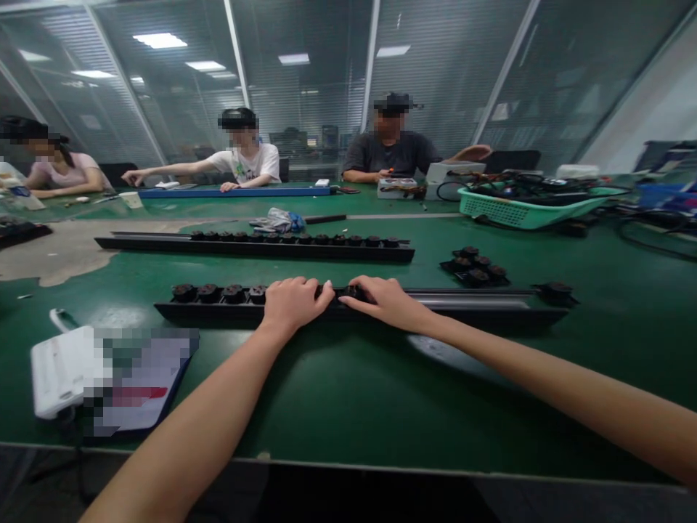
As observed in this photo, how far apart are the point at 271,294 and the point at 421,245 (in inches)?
18.96

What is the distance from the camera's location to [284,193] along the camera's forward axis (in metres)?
1.15

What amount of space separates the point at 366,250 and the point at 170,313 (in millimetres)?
442

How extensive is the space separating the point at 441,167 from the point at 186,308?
121.0 centimetres

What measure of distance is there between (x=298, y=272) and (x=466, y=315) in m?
0.34

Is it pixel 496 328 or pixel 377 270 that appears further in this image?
pixel 377 270

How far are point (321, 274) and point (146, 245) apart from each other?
0.53m

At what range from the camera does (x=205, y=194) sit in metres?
1.14

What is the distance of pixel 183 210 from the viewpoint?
121.2 cm

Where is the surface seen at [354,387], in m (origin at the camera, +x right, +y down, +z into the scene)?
(0.007, 0.200, 0.269)

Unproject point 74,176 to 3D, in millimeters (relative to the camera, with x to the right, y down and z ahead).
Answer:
(-1839, -773, 1254)

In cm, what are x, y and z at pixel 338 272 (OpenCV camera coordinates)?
(-2.6, 3.3, 52.3)

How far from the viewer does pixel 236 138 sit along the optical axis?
1.32 meters

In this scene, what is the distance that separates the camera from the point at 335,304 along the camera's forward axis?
13.93 inches

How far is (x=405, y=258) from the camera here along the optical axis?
0.58 m

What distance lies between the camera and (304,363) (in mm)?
297

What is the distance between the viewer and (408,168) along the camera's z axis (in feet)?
5.38

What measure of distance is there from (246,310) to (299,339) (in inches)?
4.13

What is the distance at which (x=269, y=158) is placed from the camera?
1470 millimetres
